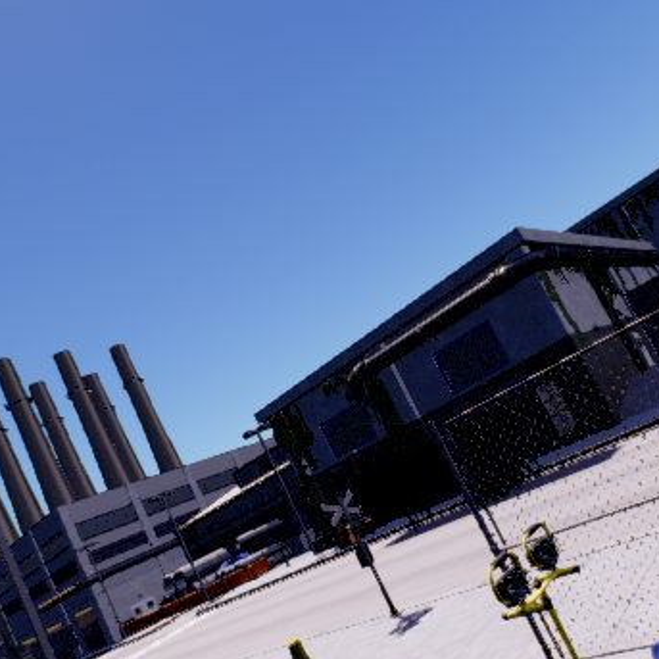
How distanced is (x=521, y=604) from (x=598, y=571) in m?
5.21

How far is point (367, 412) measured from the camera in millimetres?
37989

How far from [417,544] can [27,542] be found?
199 ft

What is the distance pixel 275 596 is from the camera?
3035 cm

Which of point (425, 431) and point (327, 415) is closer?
point (425, 431)

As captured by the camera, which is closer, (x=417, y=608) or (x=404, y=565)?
(x=417, y=608)

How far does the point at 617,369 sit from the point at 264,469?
38034 millimetres

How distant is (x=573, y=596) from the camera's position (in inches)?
327

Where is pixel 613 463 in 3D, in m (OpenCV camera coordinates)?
(9.56, 4.54, 19.68)

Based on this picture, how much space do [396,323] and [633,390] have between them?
13465 millimetres

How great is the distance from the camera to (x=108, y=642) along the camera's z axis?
60497 mm

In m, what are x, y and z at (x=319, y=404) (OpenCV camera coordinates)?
(-0.53, 5.14, 40.49)

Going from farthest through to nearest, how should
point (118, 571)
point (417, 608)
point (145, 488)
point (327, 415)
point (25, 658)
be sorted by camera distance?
point (145, 488) > point (118, 571) > point (25, 658) > point (327, 415) > point (417, 608)

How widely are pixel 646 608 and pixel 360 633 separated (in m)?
7.27

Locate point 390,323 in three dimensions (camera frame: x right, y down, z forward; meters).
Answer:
(3.59, -0.14, 35.15)

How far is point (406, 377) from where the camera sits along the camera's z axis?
36.1m

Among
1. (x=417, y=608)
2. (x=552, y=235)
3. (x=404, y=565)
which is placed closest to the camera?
(x=417, y=608)

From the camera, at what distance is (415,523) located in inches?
1210

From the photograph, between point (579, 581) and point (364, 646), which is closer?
point (579, 581)

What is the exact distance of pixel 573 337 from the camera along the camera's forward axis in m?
29.8

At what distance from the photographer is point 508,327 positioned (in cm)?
3199

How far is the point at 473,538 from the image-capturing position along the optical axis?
61.2 feet

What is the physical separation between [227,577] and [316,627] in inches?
1412
